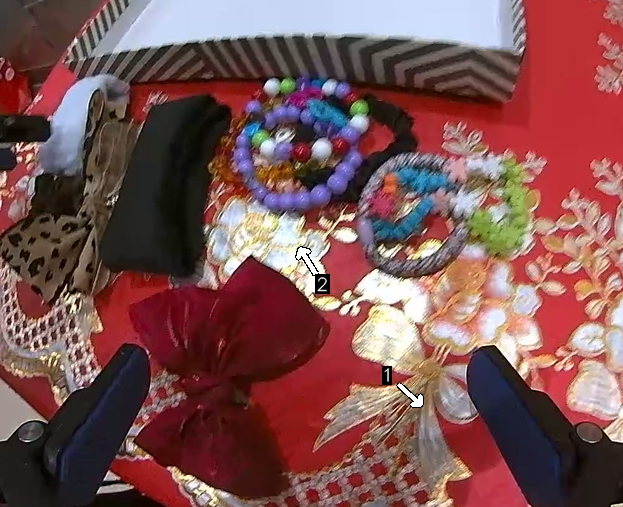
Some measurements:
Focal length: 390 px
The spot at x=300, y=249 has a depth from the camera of 188 mm.
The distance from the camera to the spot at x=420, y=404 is 153 mm.
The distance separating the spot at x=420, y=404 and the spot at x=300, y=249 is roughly 91 mm.
